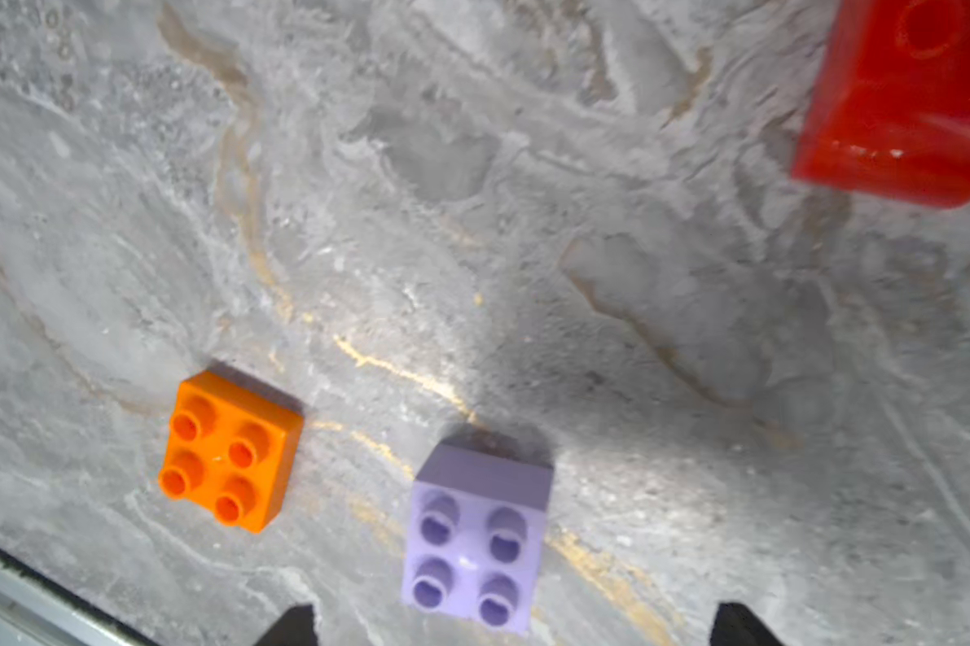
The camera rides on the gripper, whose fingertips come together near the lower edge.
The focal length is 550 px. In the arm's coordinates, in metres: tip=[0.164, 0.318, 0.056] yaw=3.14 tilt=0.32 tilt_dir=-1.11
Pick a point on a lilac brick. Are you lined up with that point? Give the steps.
Lilac brick: at (481, 498)
Going straight down, the gripper lands at: (544, 537)
Error right in the image ≈ -0.015 m
Error up in the image ≈ 0.008 m
Image right, in the arm's axes = (cos(yaw), sin(yaw)) = (cos(3.14), sin(3.14)) = (-1.000, 0.002)
Image up, in the arm's axes = (-sin(yaw), cos(yaw)) = (-0.002, -1.000)
Move = error right × image right + error up × image up = -0.015 × (-1.000, 0.002) + 0.008 × (-0.002, -1.000) = (0.015, -0.008) m
Target = tip + move = (0.164, 0.318) + (0.015, -0.008) = (0.179, 0.310) m
Distance to move = √(0.015² + (-0.008)²) = 0.017 m
Lined up (within 0.02 m)? 0.017 < 0.02, so yes
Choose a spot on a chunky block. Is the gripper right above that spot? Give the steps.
Chunky block: at (231, 447)
Going straight down, the gripper lands at: (544, 537)
Error right in the image ≈ -0.082 m
Error up in the image ≈ 0.012 m
Image right, in the arm's axes = (cos(yaw), sin(yaw)) = (cos(3.14), sin(3.14)) = (-1.000, 0.002)
Image up, in the arm's axes = (-sin(yaw), cos(yaw)) = (-0.002, -1.000)
Move = error right × image right + error up × image up = -0.082 × (-1.000, 0.002) + 0.012 × (-0.002, -1.000) = (0.082, -0.012) m
Target = tip + move = (0.164, 0.318) + (0.082, -0.012) = (0.246, 0.306) m
Distance to move = √(0.082² + (-0.012)²) = 0.083 m
Lined up (within 0.02 m)? 0.083 ≥ 0.02, so no
